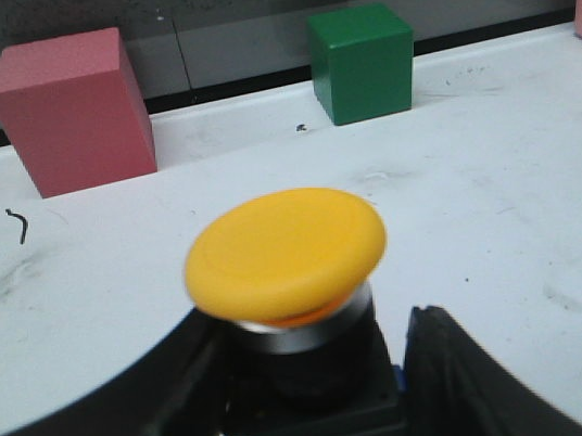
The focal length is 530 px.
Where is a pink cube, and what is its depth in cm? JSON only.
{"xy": [64, 98], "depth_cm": 25.0}
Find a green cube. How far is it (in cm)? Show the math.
Pixel: (362, 46)
Opposite edges: (354, 8), (372, 117)
Size in the image = √((372 − 354)² + (117 − 8)²) = 110 px
Actual size ≈ 6.3 cm
Depth = focal length × actual size ÷ size in the image = 530 × 6.3 ÷ 110 = 30.4 cm
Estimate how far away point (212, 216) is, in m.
0.26
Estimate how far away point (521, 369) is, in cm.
17.8
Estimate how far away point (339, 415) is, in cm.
10.6
